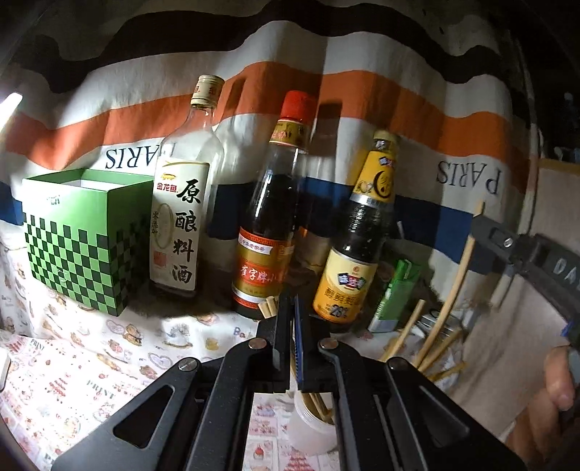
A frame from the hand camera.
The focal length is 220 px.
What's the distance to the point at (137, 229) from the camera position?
Approximately 20.5 centimetres.
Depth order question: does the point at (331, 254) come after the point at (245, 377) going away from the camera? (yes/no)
Yes.
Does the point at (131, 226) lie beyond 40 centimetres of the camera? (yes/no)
No.
